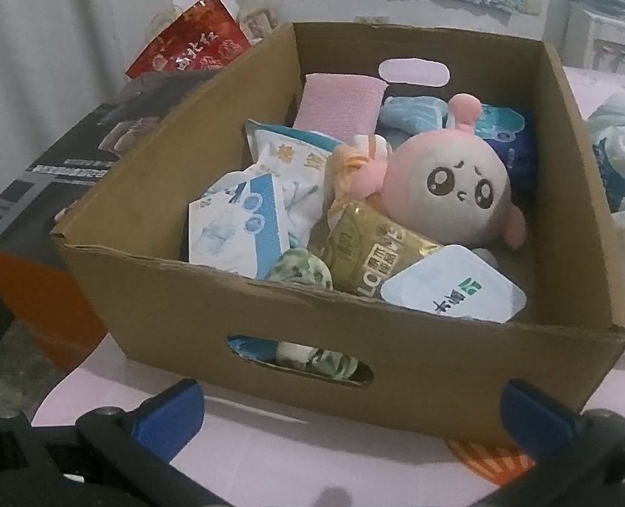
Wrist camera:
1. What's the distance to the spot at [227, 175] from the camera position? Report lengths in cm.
35.8
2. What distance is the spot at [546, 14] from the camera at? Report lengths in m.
1.570
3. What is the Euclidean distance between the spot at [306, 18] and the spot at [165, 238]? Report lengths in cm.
189.3
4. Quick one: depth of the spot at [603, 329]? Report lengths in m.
0.157
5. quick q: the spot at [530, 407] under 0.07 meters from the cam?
No.
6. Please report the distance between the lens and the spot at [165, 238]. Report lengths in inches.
12.5
